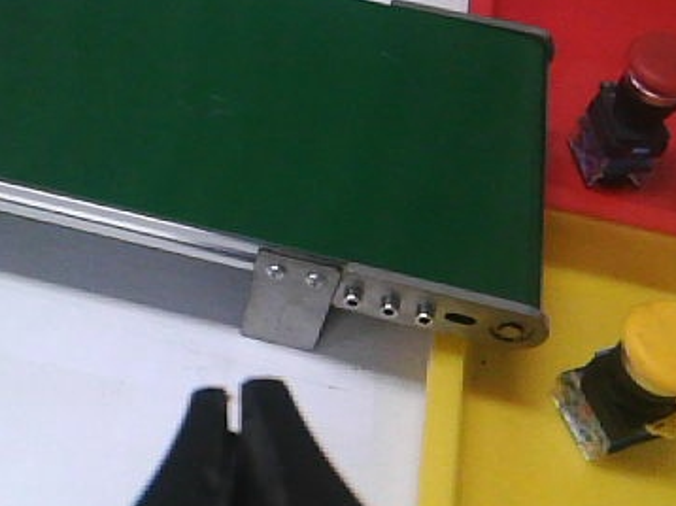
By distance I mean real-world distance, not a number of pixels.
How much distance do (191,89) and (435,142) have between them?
0.106 metres

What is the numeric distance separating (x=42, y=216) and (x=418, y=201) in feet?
0.492

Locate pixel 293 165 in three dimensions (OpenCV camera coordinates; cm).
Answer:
(-1.8, -3.6, 37.8)

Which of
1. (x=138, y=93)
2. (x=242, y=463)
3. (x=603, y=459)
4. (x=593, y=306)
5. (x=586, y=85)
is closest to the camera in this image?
(x=242, y=463)

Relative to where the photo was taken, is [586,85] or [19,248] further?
[586,85]

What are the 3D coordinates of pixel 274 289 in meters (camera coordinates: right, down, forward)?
(-0.025, 0.015, 0.372)

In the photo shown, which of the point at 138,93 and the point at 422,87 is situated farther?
the point at 422,87

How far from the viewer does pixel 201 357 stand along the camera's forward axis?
1.316 feet

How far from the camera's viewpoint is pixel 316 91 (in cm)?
40.1

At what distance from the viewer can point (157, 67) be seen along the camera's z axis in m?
0.392

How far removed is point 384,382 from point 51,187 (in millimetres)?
165

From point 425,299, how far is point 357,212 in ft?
0.141

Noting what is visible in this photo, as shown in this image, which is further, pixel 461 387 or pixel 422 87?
pixel 422 87

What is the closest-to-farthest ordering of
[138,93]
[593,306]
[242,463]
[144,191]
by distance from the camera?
[242,463] < [144,191] < [138,93] < [593,306]

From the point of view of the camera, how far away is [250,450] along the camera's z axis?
95 mm

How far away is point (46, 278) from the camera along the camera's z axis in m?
0.407

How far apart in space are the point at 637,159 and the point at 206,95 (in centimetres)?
21.5

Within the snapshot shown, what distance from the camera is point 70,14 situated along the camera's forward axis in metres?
0.398

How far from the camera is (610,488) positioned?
402 mm

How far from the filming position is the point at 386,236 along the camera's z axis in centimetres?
36.7

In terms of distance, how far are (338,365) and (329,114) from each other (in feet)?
0.359

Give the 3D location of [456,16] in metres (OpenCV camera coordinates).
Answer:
(0.055, -0.112, 0.442)

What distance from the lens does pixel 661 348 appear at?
1.163 feet
